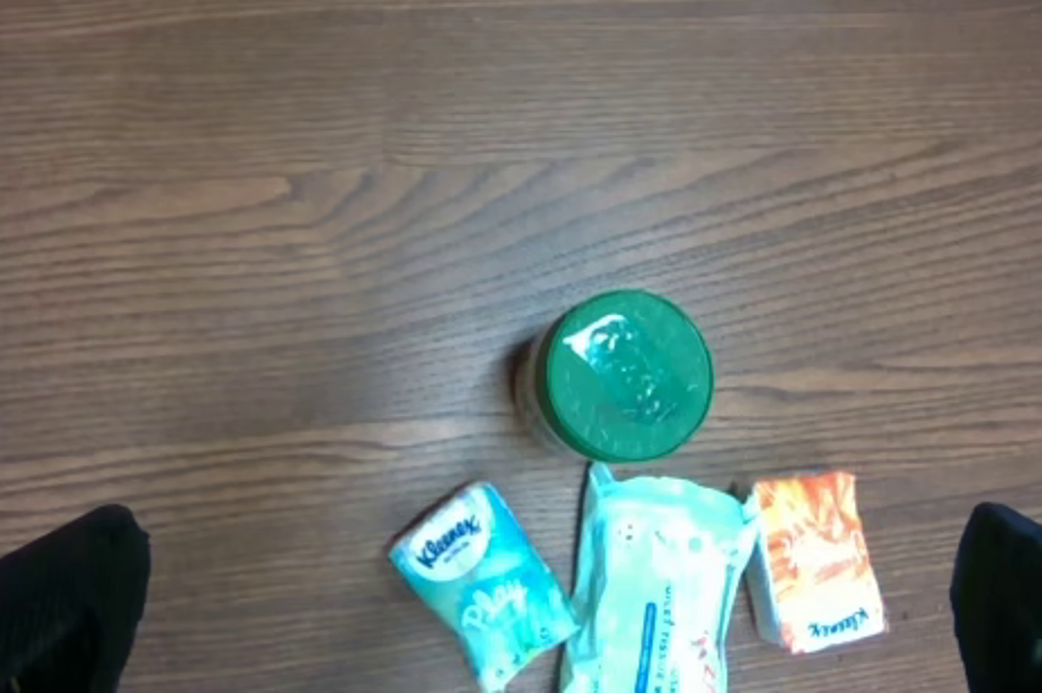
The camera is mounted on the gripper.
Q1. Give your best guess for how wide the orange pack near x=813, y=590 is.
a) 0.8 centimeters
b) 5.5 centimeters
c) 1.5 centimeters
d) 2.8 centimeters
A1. b

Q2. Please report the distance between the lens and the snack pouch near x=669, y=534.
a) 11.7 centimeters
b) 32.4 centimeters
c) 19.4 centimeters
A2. b

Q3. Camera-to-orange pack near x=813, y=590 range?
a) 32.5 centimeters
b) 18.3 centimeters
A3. a

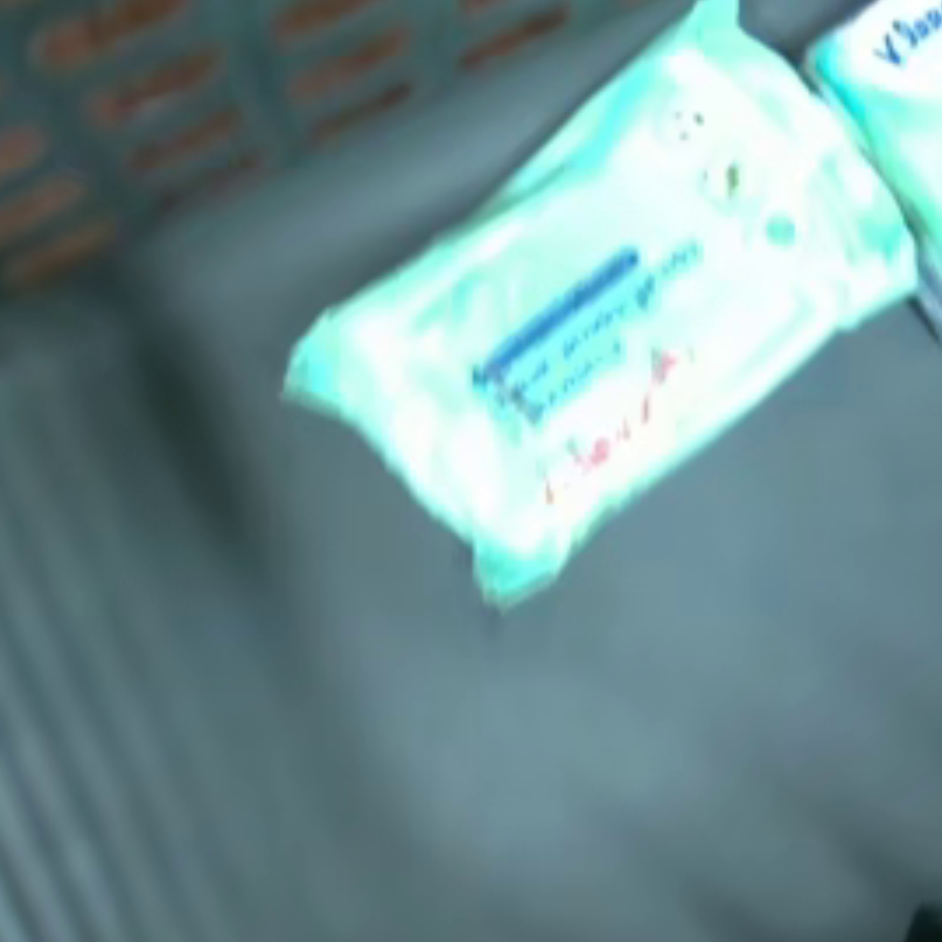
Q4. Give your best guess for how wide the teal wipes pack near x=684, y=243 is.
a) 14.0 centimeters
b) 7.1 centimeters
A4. b

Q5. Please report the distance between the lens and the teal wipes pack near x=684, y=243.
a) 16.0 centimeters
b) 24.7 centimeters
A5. b

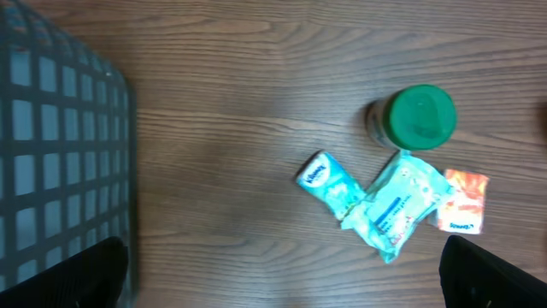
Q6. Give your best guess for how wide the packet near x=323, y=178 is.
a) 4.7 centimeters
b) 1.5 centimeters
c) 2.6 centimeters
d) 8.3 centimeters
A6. a

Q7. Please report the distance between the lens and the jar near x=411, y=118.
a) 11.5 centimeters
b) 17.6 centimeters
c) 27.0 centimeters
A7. c

